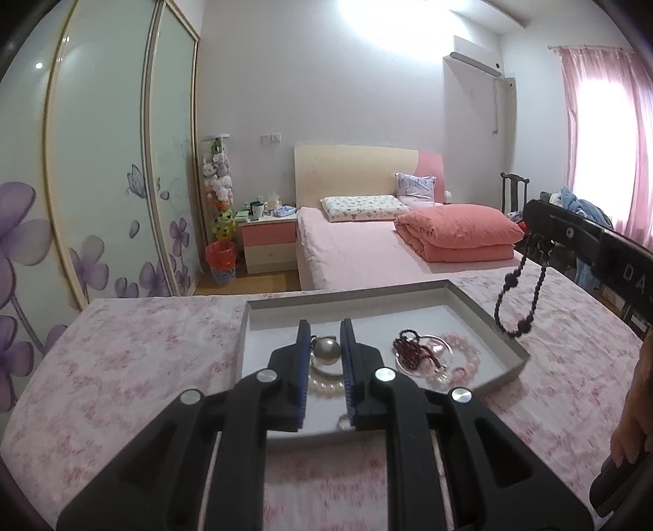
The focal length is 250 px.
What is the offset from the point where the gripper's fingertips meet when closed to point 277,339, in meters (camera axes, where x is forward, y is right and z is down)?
(0.185, -0.063, 0.061)

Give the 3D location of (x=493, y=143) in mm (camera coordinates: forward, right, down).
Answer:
(2249, 2018, -1472)

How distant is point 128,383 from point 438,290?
18.99 inches

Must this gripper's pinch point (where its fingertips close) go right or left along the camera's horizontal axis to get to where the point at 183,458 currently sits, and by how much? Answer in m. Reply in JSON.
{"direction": "left", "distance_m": 0.036}

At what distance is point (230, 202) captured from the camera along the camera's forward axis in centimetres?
197.8

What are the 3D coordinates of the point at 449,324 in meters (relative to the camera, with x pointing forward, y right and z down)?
(0.334, 0.183, 0.087)

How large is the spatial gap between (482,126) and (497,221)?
1843 millimetres

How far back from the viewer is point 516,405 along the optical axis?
0.618 ft

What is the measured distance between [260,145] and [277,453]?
2.221 meters

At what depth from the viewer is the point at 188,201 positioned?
1.778 meters

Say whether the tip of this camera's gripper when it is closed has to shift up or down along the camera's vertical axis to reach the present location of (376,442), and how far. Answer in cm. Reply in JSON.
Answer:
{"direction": "down", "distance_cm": 12.5}

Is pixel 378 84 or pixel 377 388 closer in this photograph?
pixel 377 388

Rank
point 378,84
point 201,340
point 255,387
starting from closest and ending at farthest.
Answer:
point 255,387, point 201,340, point 378,84

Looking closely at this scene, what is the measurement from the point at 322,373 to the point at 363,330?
9.8cm

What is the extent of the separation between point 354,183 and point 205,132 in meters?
1.438

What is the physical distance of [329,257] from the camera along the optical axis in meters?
1.307

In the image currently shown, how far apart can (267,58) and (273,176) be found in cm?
115.5

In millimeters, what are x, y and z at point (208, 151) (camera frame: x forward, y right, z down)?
(1778, -982, -964)

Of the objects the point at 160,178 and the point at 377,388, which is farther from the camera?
the point at 160,178

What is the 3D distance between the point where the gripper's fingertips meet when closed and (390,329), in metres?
0.228

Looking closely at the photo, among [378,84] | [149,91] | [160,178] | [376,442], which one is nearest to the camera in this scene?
[376,442]

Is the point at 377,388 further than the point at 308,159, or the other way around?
the point at 308,159

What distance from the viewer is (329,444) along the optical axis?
0.180 m

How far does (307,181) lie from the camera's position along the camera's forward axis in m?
2.096

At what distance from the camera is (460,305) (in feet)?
1.167

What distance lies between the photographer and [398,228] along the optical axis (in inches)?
63.63

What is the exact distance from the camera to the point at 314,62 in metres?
1.695
